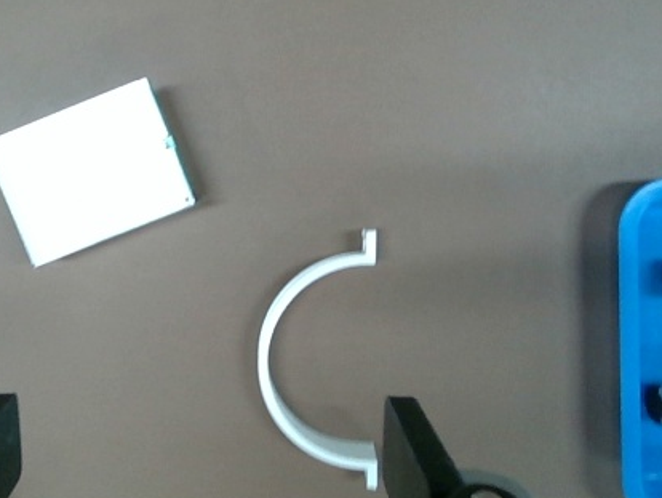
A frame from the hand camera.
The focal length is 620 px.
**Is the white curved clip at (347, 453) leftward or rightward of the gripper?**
right

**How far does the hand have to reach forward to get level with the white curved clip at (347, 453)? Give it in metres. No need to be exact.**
around 0.30 metres

